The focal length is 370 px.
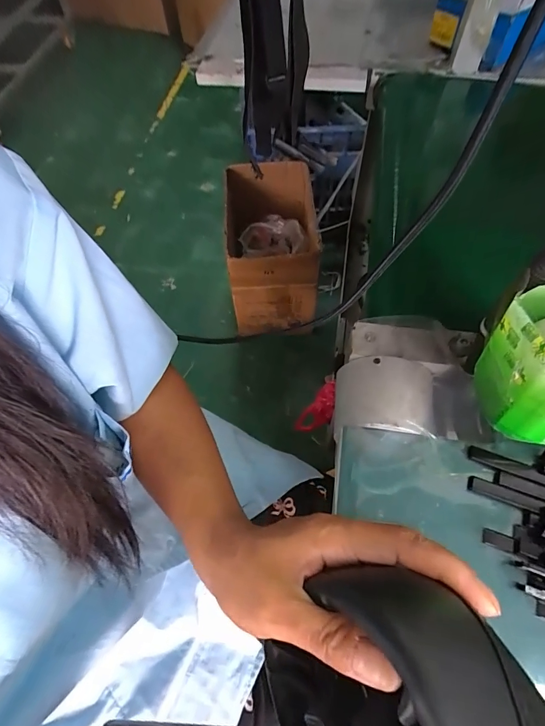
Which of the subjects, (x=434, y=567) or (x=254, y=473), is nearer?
(x=434, y=567)

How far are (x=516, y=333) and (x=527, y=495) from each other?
0.14 meters

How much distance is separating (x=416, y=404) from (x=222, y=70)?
65.9cm

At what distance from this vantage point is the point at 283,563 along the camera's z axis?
0.18m

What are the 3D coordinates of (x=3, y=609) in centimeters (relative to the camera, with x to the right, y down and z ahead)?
(-13.8, 12.7, 18.9)

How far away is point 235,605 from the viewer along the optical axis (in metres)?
0.18

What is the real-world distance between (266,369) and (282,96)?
784 millimetres

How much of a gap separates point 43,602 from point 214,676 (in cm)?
26.8

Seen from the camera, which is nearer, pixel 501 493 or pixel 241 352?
pixel 501 493

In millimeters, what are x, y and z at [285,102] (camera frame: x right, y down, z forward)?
(17, -352, 498)

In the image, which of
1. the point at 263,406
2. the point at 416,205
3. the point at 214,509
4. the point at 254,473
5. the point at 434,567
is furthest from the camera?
the point at 263,406

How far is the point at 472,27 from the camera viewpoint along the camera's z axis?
59.2 centimetres

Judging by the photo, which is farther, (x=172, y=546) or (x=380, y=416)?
(x=172, y=546)

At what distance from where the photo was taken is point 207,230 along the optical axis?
1.48 metres

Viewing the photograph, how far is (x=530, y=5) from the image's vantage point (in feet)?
2.00

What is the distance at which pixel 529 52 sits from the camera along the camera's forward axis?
0.70 metres

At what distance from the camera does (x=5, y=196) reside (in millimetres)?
164

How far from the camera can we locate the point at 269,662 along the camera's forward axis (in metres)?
0.23

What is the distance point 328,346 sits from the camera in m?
1.15

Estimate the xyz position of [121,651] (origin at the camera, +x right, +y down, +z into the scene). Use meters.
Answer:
(-0.139, 0.266, 0.340)

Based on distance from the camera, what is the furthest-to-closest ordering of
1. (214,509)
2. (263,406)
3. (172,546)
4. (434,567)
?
(263,406)
(172,546)
(214,509)
(434,567)

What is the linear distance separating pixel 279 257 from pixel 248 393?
1.418ft

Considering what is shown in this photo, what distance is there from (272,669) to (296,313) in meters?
1.02
